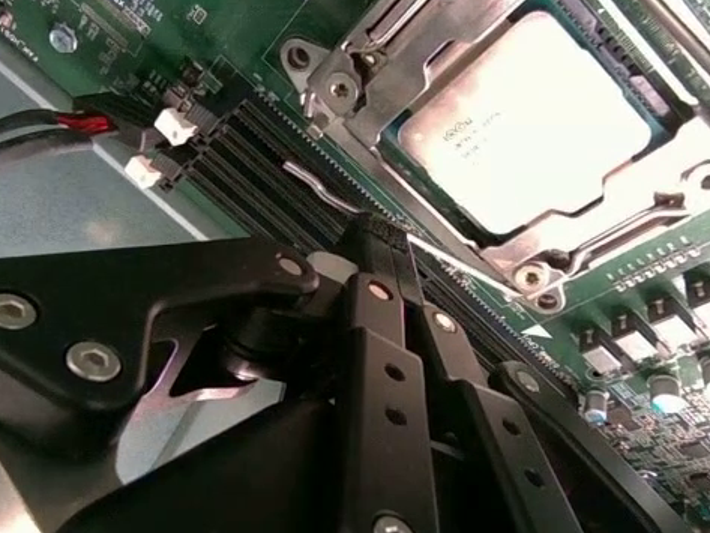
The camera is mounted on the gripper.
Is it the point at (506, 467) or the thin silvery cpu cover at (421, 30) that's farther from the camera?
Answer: the thin silvery cpu cover at (421, 30)
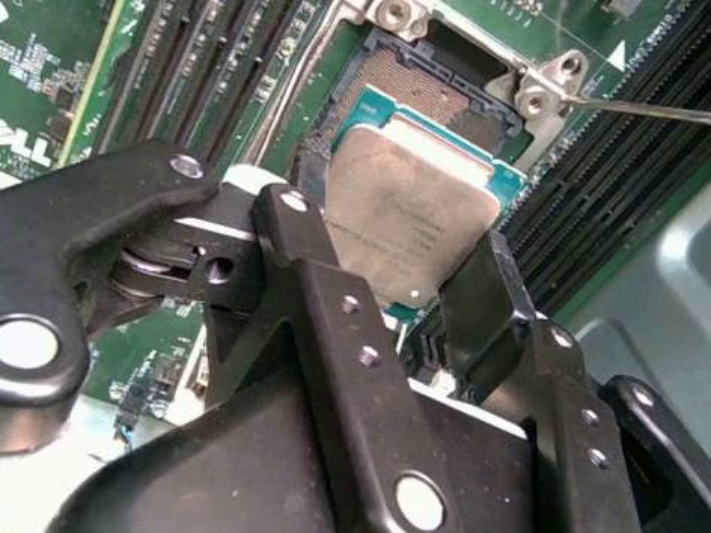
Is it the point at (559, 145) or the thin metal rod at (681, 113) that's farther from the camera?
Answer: the point at (559, 145)
